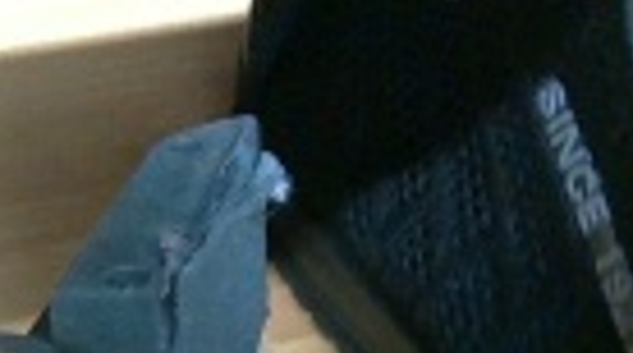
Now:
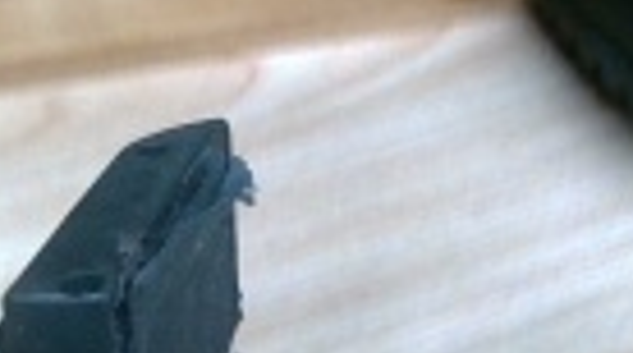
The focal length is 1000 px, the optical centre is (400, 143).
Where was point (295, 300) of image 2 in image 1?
out of view
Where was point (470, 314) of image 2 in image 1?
out of view
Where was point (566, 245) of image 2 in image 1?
out of view
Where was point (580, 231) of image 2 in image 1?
out of view
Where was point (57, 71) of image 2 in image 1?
out of view
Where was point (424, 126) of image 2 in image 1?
out of view
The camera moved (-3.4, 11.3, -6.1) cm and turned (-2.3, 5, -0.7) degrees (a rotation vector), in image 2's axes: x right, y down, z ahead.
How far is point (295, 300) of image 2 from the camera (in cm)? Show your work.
Same point in image 1: out of view, so can't triangulate
Depth: about 18.6 cm
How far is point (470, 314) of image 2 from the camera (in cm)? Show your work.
Same point in image 1: out of view, so can't triangulate
Depth: about 19.0 cm
